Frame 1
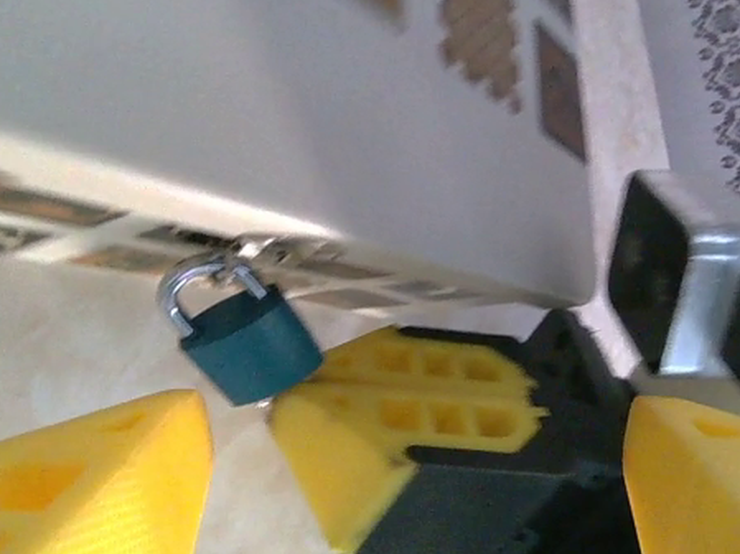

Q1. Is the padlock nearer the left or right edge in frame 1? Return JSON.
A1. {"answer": "left"}

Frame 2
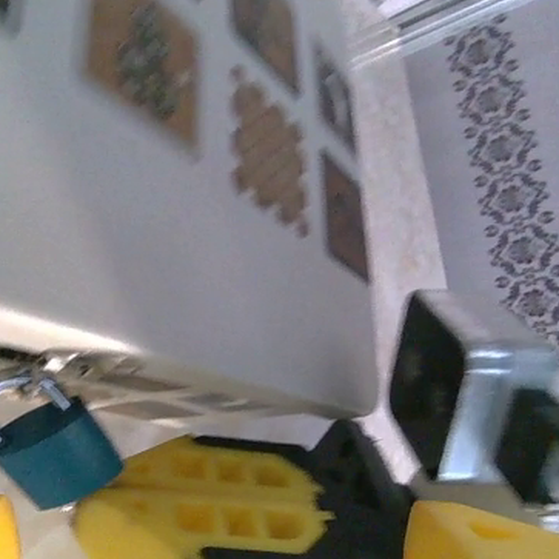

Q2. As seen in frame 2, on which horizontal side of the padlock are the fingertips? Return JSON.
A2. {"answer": "right"}

